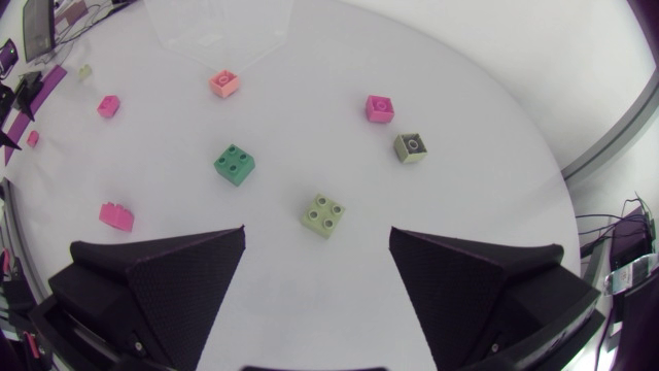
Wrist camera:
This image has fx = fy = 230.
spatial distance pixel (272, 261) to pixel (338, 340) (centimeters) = 10.1
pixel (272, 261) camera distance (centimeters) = 20.9
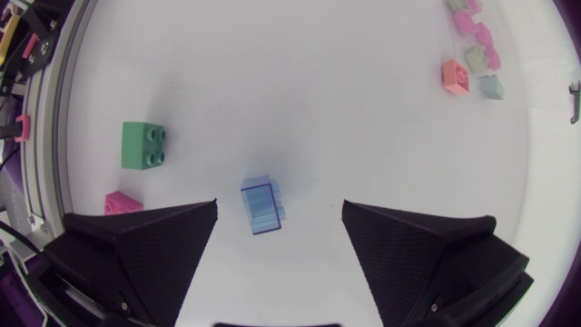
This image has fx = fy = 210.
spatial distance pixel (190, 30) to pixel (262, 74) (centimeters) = 7.7
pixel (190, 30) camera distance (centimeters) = 13.9
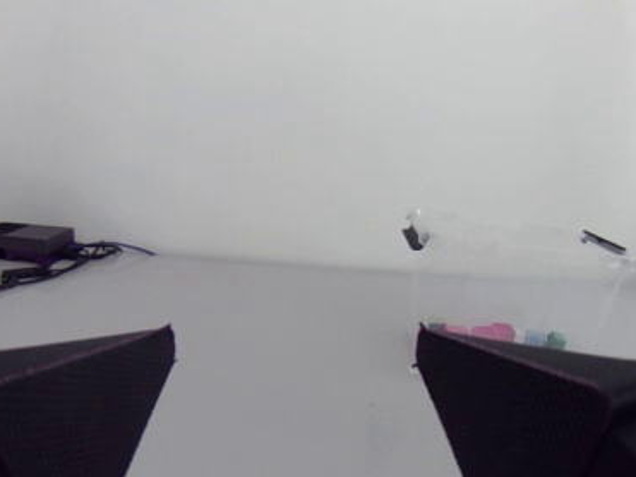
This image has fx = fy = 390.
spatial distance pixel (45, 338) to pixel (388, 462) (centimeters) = 43.8
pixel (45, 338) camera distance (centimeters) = 40.7
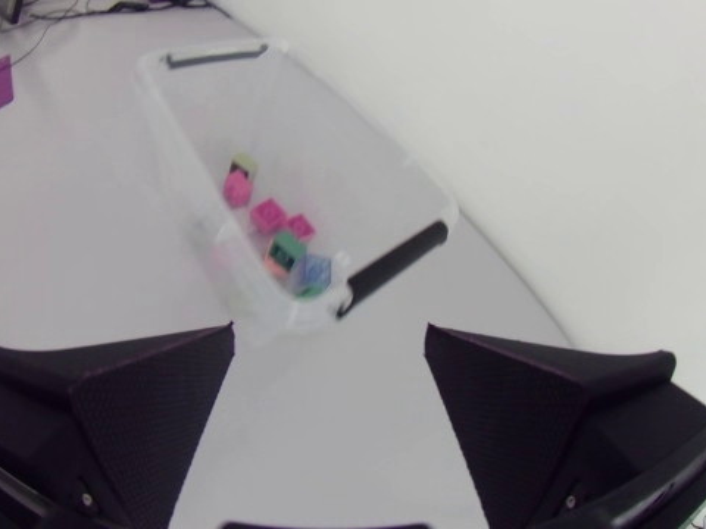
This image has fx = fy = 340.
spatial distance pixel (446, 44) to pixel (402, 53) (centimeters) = 8.6
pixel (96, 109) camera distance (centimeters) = 36.3
